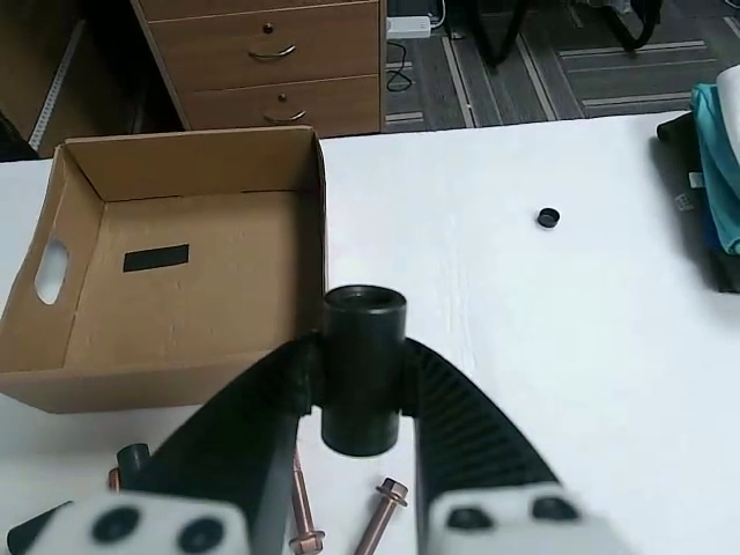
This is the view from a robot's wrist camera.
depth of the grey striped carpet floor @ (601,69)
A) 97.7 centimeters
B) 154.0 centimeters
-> B) 154.0 centimeters
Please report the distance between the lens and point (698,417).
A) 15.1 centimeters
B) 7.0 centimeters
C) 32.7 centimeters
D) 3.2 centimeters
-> C) 32.7 centimeters
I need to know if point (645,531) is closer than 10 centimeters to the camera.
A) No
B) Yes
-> A) No
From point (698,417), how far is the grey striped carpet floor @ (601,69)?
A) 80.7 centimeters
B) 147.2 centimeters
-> B) 147.2 centimeters
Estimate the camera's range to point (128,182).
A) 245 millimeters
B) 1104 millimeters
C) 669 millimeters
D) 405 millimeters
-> D) 405 millimeters
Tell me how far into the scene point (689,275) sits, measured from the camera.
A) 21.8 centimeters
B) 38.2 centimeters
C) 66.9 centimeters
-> B) 38.2 centimeters
